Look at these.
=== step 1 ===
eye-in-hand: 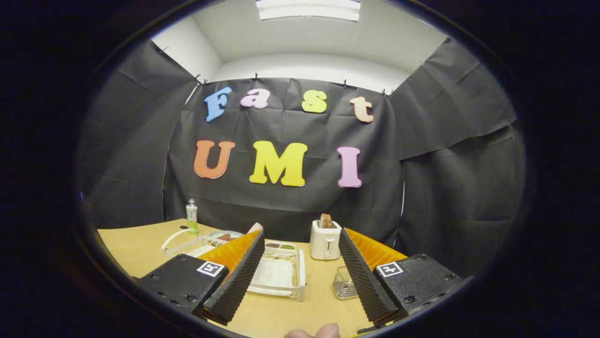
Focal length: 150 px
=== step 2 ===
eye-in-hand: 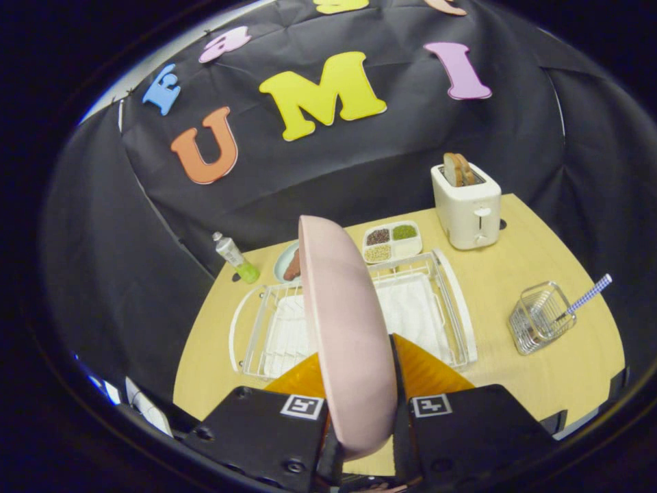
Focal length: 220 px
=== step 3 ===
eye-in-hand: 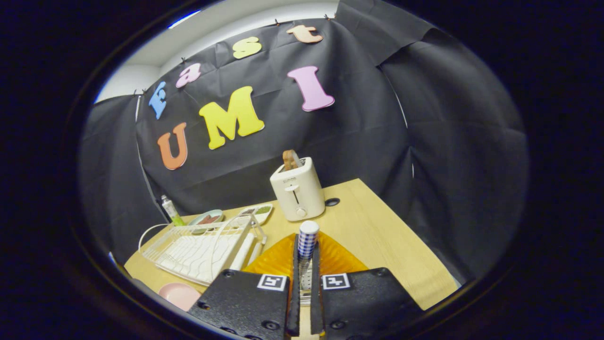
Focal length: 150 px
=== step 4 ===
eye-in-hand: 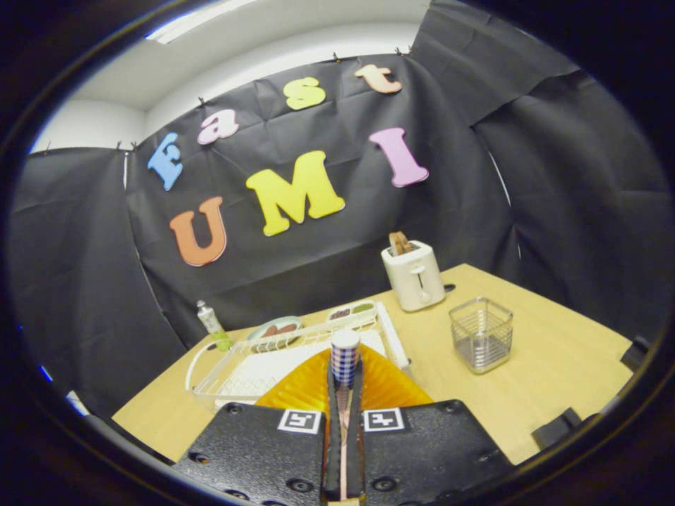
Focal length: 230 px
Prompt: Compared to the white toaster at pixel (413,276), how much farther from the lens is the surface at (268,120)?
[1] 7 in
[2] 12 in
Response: 2

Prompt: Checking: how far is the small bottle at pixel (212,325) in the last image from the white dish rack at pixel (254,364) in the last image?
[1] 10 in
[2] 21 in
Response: 1

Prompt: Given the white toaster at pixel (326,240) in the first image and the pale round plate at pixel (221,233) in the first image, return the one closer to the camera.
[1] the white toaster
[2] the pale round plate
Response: 1

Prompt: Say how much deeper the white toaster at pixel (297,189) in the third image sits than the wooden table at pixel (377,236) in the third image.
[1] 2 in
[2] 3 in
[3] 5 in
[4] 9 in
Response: 3

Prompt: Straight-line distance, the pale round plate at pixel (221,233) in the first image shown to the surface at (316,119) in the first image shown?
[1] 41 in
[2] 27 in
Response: 1

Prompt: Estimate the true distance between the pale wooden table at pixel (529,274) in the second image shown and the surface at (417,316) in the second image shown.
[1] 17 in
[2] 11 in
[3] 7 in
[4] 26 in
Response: 2

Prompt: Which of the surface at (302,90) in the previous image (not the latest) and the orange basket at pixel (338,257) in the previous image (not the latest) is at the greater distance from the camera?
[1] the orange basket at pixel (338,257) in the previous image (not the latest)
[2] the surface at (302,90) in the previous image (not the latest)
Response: 2

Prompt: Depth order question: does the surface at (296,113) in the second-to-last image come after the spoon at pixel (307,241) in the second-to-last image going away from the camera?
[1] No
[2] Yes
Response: 2

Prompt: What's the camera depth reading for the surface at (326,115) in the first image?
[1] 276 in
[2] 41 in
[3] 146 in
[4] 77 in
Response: 2

